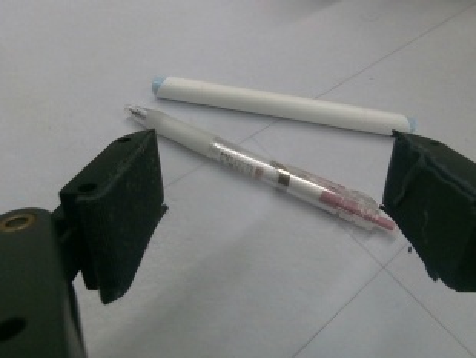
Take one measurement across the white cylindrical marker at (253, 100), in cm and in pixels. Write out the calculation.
Physical size ≈ 14.6 cm
Edges: (152, 84), (413, 127)
Apparent size = √((413 − 152)² + (127 − 84)²) = 265 px
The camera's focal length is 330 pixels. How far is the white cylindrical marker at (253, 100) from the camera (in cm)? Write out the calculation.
Distance = focal length × physical size ÷ apparent size = 330 × 14.6 ÷ 265 = 18.2 cm
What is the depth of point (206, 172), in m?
0.167
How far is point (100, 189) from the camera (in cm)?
7.4
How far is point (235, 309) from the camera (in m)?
0.133
